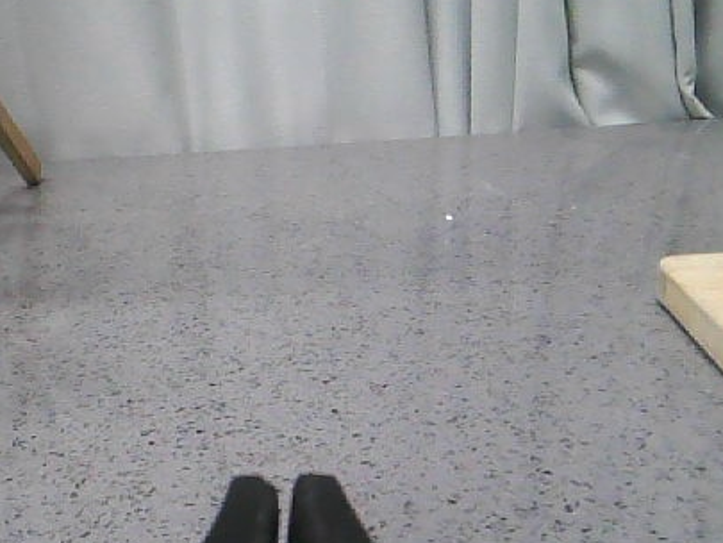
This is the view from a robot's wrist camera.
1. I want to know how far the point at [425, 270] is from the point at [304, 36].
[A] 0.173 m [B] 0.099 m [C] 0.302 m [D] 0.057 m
C
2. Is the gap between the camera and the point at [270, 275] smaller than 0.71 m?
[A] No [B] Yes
B
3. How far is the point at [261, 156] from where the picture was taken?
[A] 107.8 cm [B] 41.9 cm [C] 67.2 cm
C
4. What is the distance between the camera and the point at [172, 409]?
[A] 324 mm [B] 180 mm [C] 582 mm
A
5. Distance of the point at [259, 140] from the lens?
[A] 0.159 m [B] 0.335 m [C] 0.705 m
C
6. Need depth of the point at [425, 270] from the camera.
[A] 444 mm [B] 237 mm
A
